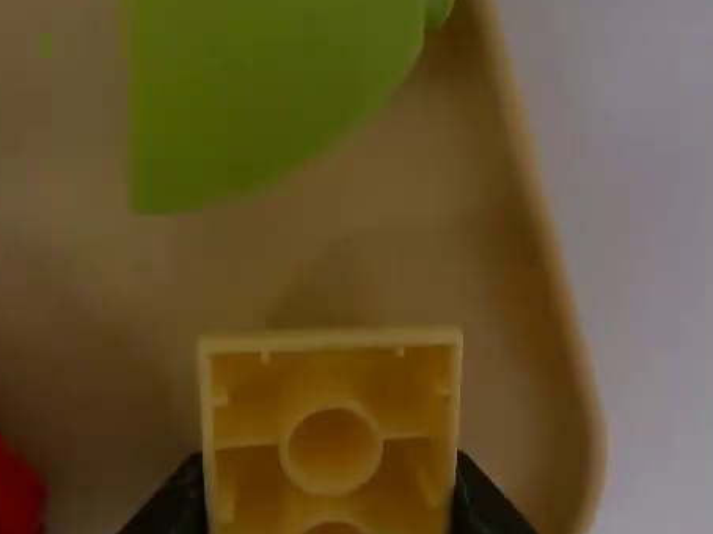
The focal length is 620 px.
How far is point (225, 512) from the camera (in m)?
0.078
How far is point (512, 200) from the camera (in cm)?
9.7
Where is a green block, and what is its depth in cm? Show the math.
Location: (280, 0)
Endpoints: (127, 47), (421, 47)
Size in the image = 421 − 127 = 294 px
Actual size ≈ 2.9 cm
Distance = focal length × actual size ÷ size in the image = 620 × 2.9 ÷ 294 = 6.1 cm
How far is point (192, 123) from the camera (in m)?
0.060
